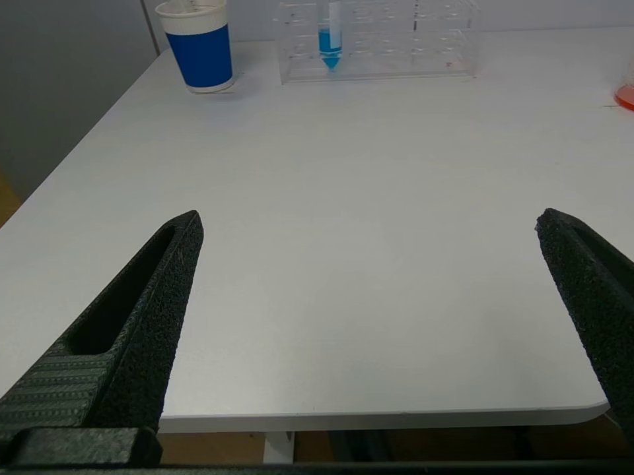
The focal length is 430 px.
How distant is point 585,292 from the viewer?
0.093 m

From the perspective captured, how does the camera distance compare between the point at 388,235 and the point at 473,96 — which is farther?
the point at 473,96

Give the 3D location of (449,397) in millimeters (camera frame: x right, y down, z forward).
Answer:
(68, 82, 214)

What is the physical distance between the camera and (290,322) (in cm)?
25.9

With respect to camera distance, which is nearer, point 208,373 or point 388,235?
point 208,373

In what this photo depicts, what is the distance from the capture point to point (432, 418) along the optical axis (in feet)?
0.696

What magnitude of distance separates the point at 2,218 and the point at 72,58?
4.274ft

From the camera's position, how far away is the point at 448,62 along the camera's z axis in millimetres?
511

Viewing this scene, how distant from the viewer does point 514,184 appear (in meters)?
0.338

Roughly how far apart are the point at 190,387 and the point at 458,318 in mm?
157

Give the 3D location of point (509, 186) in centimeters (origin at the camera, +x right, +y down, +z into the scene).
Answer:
(15.7, -4.2, 33.7)

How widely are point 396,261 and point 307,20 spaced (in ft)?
1.248

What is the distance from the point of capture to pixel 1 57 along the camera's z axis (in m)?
0.759

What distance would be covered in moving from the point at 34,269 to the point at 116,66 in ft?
1.814

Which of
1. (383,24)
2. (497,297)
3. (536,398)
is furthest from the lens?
(383,24)

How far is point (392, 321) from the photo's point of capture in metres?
0.253

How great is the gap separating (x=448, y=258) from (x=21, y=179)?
1.013 meters

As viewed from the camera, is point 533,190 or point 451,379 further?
point 533,190

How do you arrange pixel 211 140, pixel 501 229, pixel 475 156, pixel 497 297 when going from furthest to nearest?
pixel 211 140 → pixel 475 156 → pixel 501 229 → pixel 497 297

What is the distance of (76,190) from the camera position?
390mm

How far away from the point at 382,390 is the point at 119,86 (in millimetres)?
762

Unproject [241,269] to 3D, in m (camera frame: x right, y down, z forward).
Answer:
(-0.051, 0.022, 0.297)

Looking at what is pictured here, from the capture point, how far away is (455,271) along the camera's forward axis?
276 millimetres
